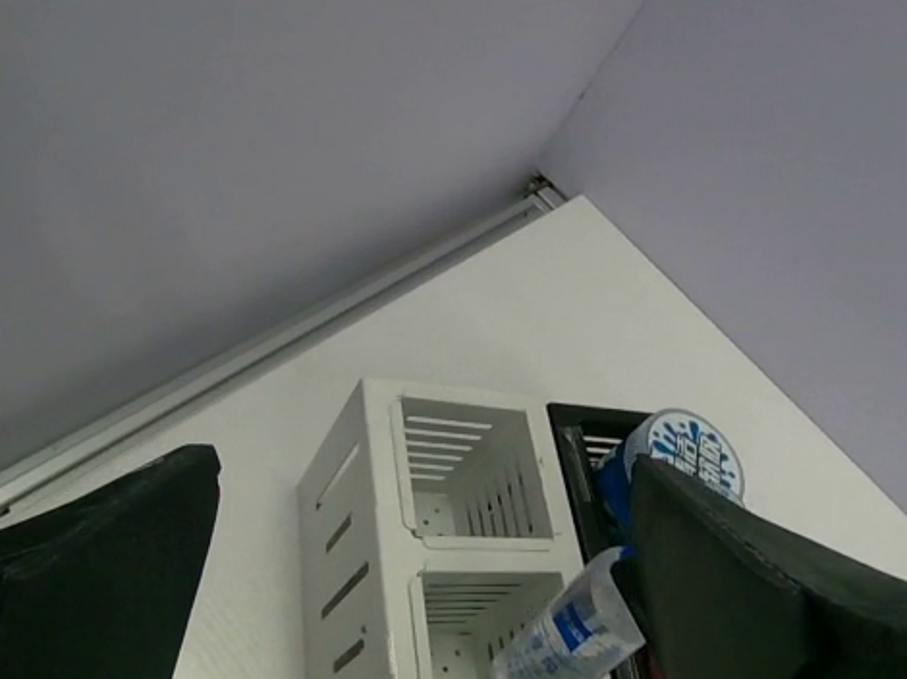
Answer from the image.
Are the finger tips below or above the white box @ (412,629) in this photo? The finger tips appear above the white box @ (412,629) in the photo.
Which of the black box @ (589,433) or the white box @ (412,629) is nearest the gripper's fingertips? The white box sits closer.
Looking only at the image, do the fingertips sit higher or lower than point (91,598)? In the image, the fingertips appear higher than point (91,598).
